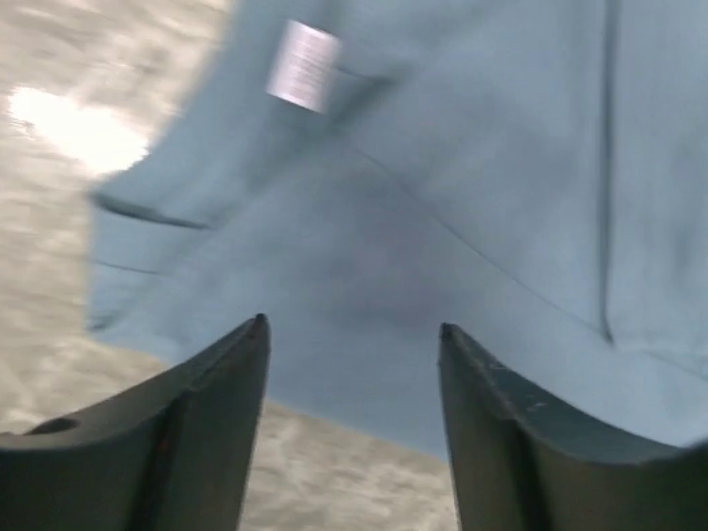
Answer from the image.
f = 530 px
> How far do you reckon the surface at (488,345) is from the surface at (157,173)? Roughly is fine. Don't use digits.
sixteen centimetres
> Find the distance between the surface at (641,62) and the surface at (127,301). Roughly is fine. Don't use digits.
twenty-two centimetres
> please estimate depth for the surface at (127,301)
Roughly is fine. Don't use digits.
twenty-one centimetres
